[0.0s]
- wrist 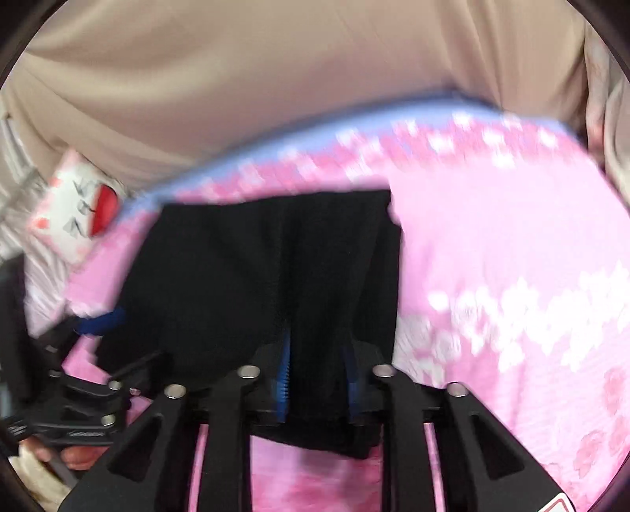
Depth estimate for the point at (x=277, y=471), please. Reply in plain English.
It's 11.6 centimeters away.
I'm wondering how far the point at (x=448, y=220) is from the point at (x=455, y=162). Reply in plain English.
The distance is about 10.7 centimeters.
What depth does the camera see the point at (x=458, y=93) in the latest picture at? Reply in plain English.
Around 29.8 centimeters.
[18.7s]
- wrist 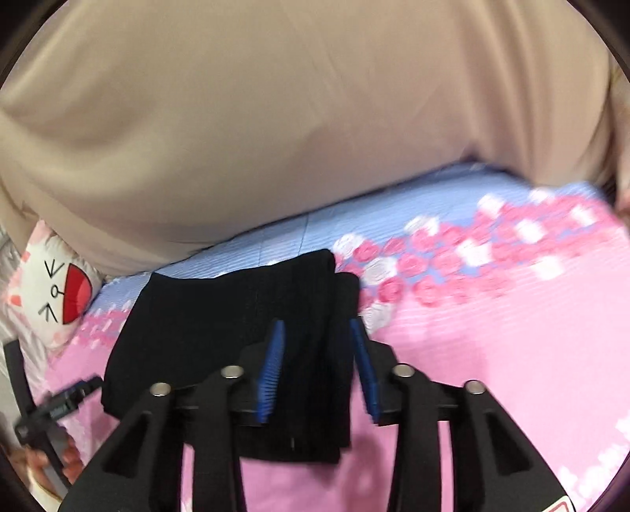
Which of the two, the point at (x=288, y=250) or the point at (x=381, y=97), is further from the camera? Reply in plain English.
That's the point at (x=288, y=250).
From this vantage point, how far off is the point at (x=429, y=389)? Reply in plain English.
Its depth is about 6.6 centimeters.
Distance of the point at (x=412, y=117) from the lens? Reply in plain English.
I'd estimate 21.8 centimeters.
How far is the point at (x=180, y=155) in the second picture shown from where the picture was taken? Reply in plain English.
The point at (x=180, y=155) in the second picture shown sits about 22.0 centimeters away.
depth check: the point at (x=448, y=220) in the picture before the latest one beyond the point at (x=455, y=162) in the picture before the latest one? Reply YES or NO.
NO
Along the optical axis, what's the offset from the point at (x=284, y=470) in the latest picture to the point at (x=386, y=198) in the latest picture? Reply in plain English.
Just about 20.1 centimeters.
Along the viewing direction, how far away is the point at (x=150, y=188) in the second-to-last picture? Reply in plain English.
61.5 centimeters from the camera.
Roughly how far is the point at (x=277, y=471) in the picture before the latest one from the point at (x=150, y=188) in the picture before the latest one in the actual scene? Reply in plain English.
Roughly 79.7 centimeters.
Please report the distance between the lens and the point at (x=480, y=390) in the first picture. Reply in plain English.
Close to 10.8 centimeters.
